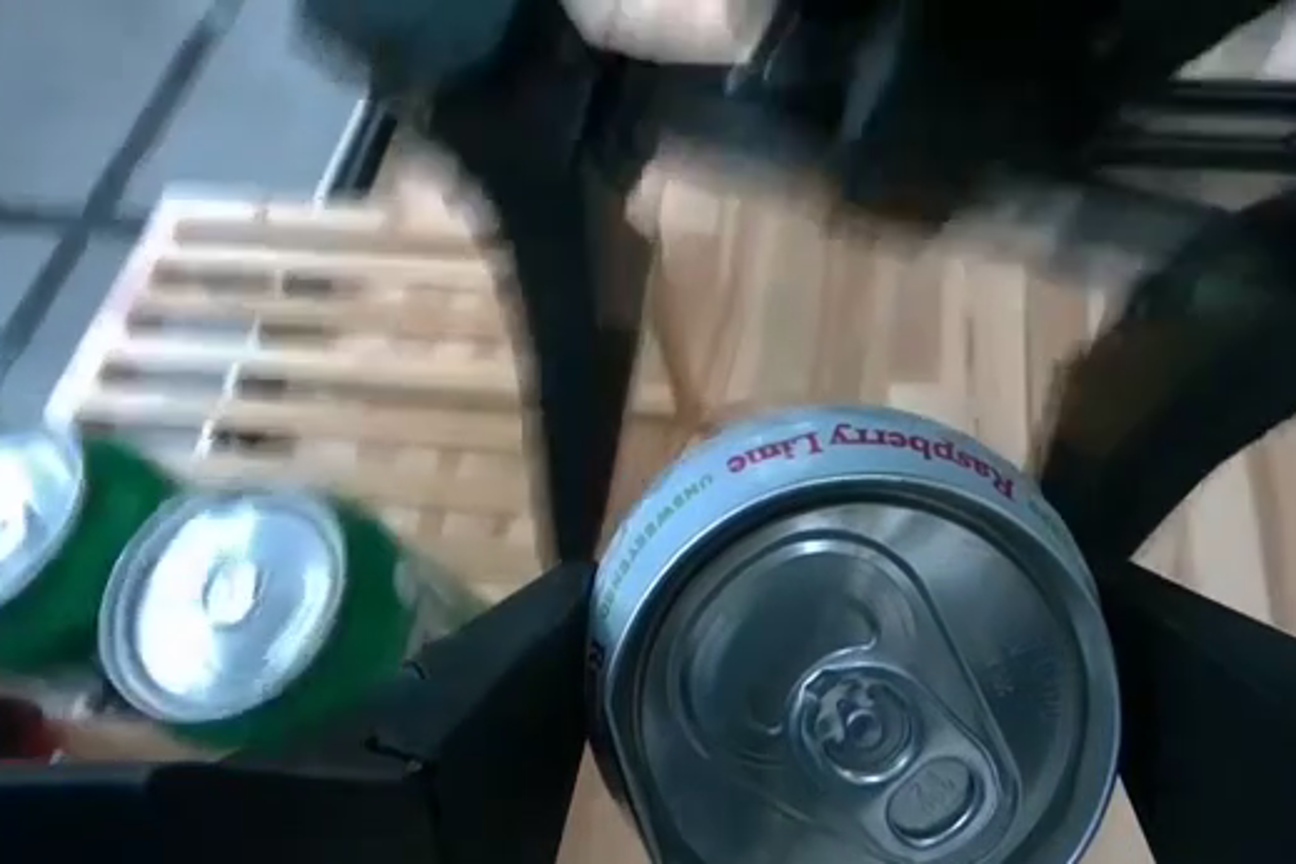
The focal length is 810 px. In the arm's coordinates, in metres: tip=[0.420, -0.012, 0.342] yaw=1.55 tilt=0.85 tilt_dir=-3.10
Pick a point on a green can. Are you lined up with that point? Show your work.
Green can: at (66, 495)
Where the gripper would land if lowered vertically: (841, 597)
Offset right in the image ≈ -0.179 m
Offset up in the image ≈ 0.046 m
Image right, in the arm's axes = (cos(yaw), sin(yaw)) = (cos(1.55), sin(1.55)) = (0.021, 1.000)
Image up, in the arm's axes = (-sin(yaw), cos(yaw)) = (-1.000, 0.021)
Move = offset right · image right + offset up · image up = -0.179 · (0.021, 1.000) + 0.046 · (-1.000, 0.021) = (-0.050, -0.178) m
Goal = tip + move = (0.420, -0.012) + (-0.050, -0.178) = (0.370, -0.190) m
Distance to move = √((-0.050)² + (-0.178)²) = 0.185 m
Lined up (within 0.02 m)? 0.185 ≥ 0.02, so no
